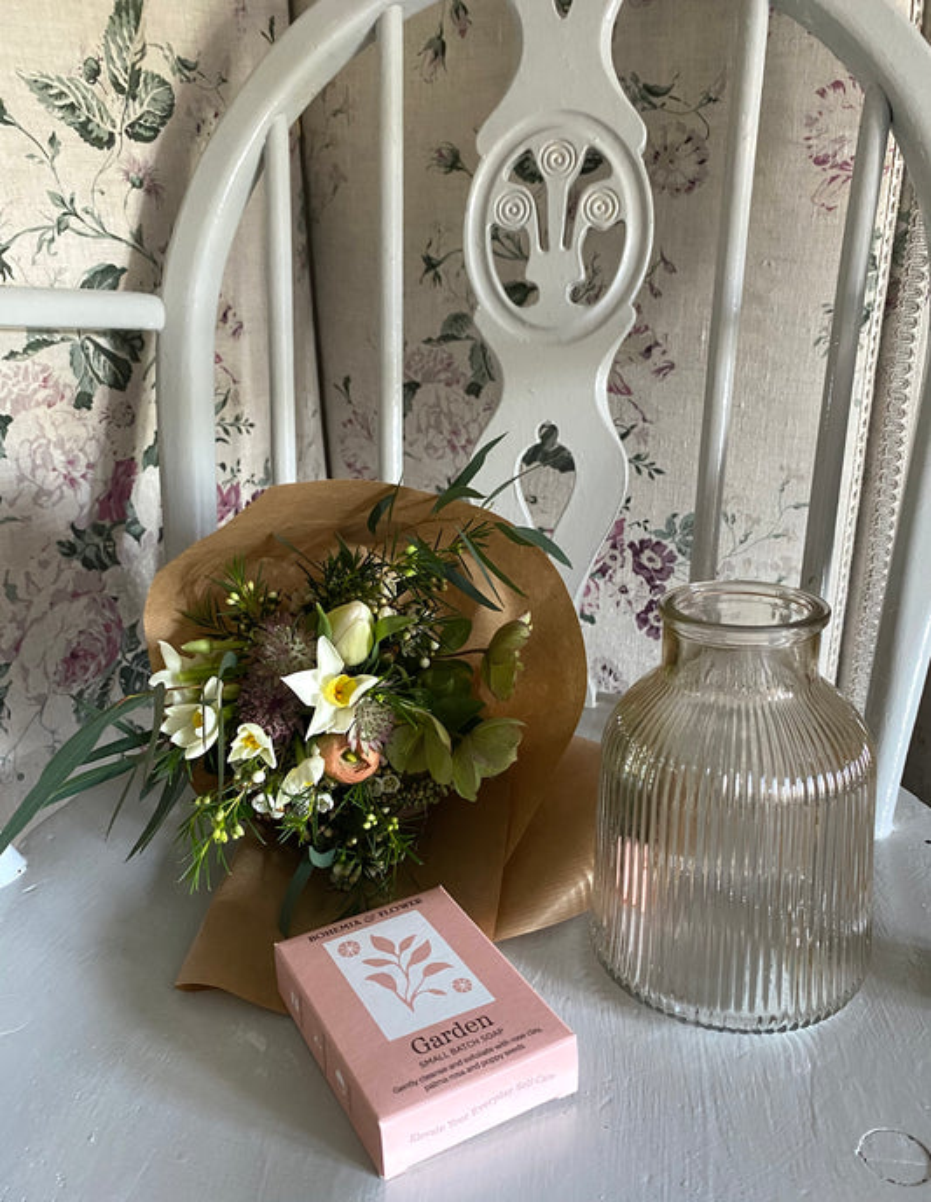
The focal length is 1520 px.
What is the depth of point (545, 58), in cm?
72.6
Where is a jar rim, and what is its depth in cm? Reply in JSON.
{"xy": [743, 600], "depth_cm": 58.9}
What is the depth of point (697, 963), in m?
0.567
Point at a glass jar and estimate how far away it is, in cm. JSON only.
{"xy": [736, 820], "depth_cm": 55.3}
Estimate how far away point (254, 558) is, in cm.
65.9
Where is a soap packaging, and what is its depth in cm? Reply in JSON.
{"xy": [421, 1028], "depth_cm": 52.7}
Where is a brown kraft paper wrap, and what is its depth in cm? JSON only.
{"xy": [460, 837], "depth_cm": 64.3}
